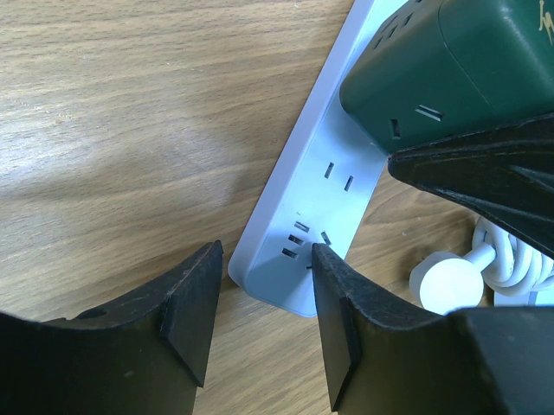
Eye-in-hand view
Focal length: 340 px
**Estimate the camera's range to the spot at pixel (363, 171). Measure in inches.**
6.3 in

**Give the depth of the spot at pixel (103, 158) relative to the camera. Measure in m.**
0.136 m

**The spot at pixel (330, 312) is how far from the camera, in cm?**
9.9 cm

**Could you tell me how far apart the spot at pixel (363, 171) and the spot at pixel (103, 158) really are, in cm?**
11.4 cm

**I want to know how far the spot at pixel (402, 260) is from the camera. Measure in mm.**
217 mm

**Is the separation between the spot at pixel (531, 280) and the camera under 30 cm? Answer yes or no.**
yes

